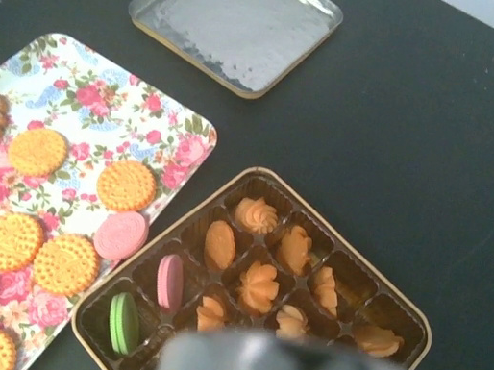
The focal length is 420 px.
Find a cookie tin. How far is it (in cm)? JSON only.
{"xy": [372, 303], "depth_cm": 30.0}
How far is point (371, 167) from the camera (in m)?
0.40
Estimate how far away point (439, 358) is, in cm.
33.1
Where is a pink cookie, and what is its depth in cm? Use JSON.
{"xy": [120, 235], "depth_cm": 32.7}
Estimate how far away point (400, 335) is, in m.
0.30
